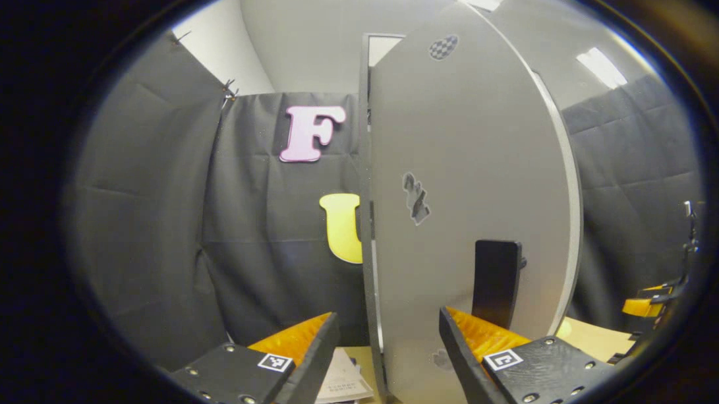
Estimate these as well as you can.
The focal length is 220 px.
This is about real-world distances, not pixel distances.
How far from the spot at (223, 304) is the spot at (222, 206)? 46.1 centimeters
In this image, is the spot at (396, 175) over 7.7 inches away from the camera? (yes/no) yes
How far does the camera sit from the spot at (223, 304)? 64.2 centimeters
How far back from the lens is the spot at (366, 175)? 32.5 centimeters
